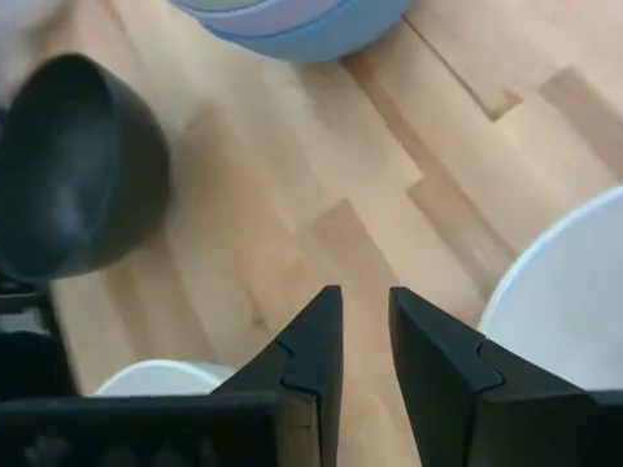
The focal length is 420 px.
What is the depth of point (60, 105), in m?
0.30
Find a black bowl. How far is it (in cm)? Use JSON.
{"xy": [79, 167], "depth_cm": 32.6}
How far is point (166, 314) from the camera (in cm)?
30.2
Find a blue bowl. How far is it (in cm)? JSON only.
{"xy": [358, 20], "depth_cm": 19.6}
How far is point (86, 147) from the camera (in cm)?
32.4
